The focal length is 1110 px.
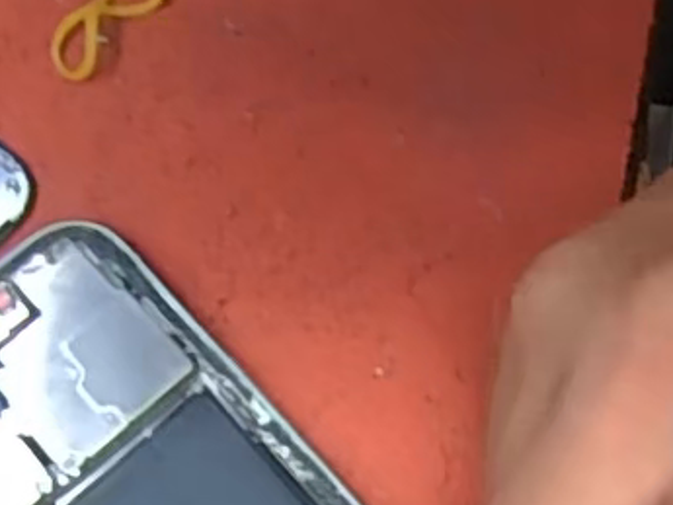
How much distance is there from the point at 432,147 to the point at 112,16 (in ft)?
0.223

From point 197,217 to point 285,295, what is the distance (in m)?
0.022

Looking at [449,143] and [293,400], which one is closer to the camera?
[293,400]

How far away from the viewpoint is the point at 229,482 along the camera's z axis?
0.592 feet

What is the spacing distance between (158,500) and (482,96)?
100mm

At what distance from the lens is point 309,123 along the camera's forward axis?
21.4cm

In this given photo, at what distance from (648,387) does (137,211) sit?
10.3 cm

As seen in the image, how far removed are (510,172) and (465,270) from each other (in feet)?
0.074

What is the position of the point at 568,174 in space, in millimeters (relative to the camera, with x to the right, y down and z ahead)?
(44, -15, 213)

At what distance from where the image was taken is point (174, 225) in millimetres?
205

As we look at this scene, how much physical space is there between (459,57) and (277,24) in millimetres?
37

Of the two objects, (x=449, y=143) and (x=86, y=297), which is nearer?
(x=86, y=297)

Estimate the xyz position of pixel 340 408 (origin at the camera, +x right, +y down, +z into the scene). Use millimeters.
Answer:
(1, 27, 195)

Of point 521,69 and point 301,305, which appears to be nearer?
point 301,305

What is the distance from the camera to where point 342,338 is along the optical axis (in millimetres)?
199

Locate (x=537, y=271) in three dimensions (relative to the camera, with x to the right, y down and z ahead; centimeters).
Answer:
(2.9, 0.3, 16.2)

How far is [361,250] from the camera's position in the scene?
8.07 inches

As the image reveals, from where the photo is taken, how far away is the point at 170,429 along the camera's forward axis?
183 mm

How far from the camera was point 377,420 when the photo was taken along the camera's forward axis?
19.4cm

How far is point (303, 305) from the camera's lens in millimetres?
201

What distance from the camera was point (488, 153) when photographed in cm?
21.5
